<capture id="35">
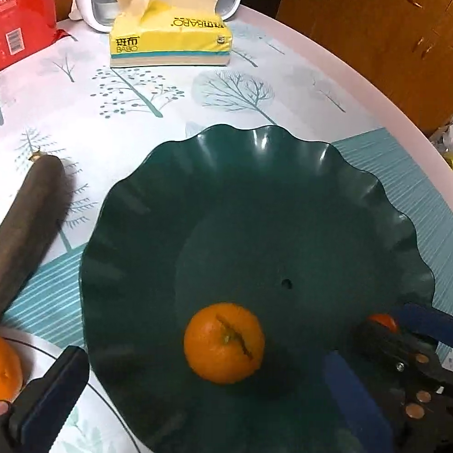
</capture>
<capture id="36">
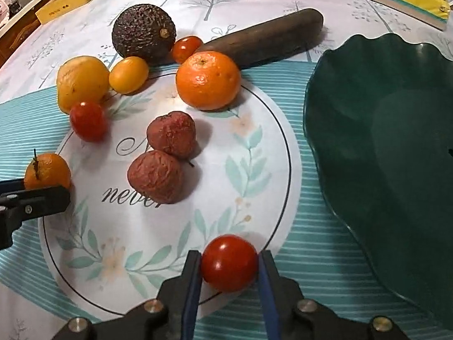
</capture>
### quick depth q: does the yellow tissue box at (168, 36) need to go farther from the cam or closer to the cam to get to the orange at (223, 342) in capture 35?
closer

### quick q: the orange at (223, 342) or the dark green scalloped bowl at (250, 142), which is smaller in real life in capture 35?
orange

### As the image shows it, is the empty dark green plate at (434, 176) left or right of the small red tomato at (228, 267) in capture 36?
right

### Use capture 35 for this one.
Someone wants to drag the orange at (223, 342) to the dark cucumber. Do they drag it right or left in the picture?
left

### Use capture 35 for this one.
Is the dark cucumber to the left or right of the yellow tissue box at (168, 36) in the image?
left

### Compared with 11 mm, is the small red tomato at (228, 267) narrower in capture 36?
no

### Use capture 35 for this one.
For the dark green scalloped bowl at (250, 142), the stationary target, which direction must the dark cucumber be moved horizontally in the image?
right

